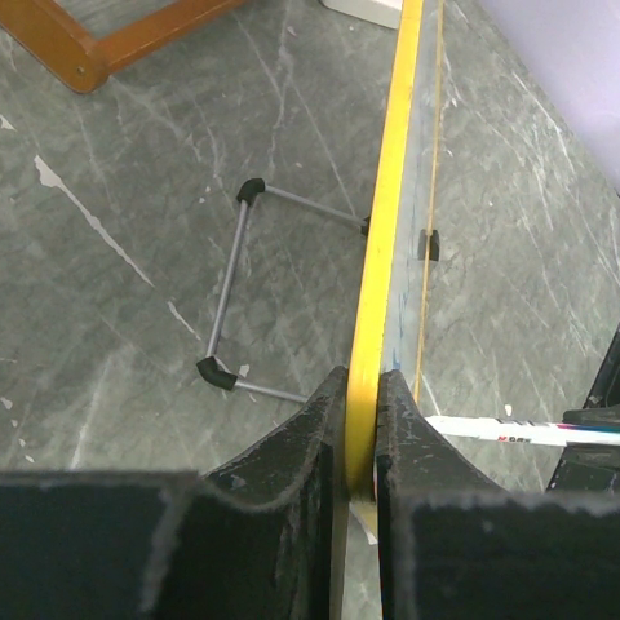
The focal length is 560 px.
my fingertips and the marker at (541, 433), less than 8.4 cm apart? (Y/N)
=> N
